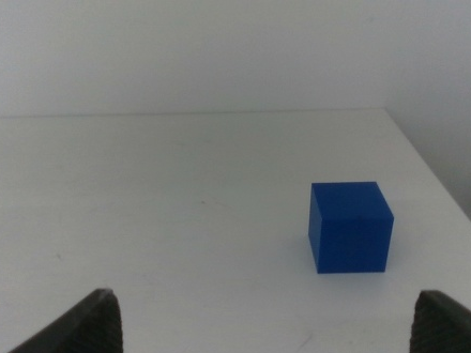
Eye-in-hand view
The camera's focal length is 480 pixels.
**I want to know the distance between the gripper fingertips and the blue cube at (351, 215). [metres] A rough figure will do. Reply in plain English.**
approx 0.24 meters

